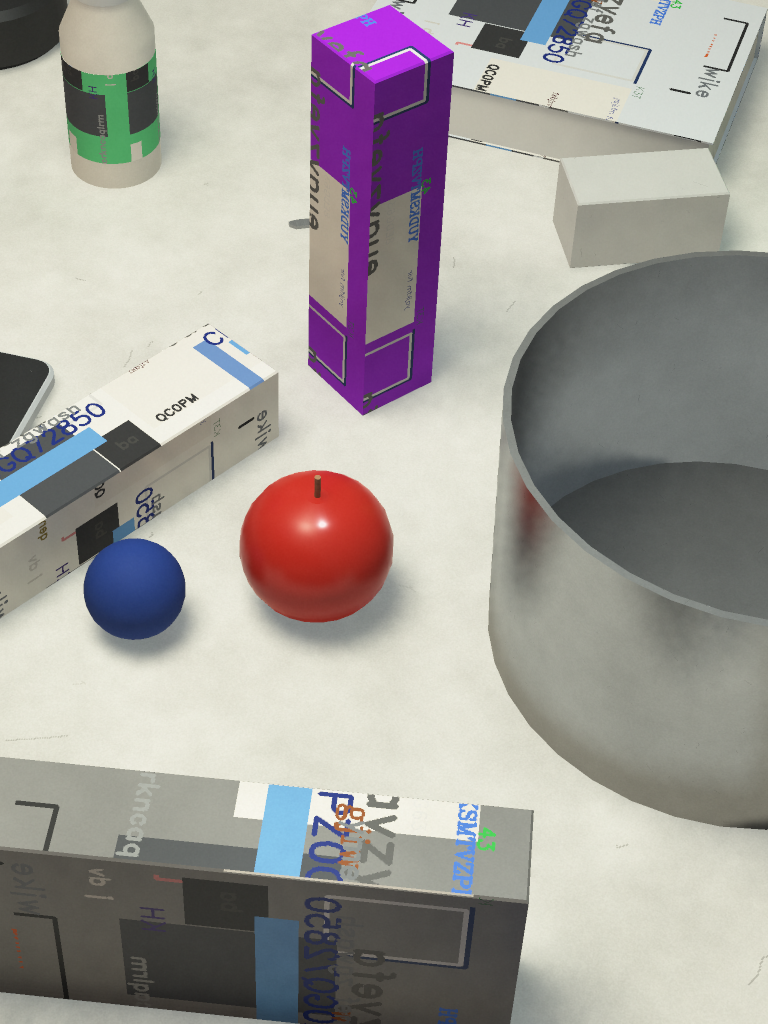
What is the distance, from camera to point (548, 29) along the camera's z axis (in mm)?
1053

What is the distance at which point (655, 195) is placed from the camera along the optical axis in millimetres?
942

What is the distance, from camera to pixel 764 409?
0.842 m

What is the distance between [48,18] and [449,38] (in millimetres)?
214

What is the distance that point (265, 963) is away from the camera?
2.123 ft

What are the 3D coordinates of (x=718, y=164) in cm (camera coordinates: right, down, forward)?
(17.3, -17.9, 102.7)

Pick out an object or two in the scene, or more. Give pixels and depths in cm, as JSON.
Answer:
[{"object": "ball", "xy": [134, 589], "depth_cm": 76.1}]

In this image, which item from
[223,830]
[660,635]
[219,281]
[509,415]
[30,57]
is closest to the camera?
[223,830]

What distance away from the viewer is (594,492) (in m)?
0.850

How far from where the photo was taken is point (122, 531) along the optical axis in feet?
2.702

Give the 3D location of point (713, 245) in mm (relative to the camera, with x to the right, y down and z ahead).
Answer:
(160, -129, 967)

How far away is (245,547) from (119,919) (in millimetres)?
184

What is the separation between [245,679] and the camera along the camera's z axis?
77.7 centimetres

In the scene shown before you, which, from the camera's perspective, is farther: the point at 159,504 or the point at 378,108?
the point at 159,504

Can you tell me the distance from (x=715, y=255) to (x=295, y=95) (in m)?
0.345

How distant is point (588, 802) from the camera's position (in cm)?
74.1

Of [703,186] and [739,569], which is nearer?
[739,569]

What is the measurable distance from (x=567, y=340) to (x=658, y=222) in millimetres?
195
